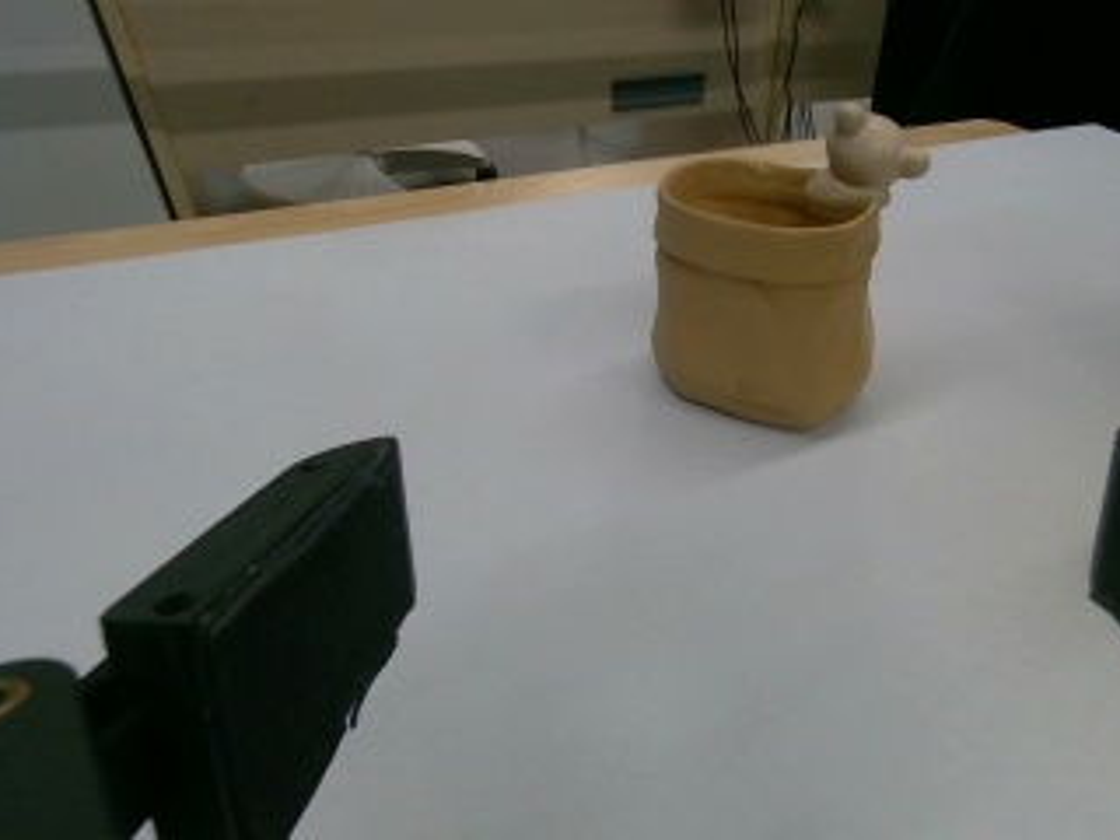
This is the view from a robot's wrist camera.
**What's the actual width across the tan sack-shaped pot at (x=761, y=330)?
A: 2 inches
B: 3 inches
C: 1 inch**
B

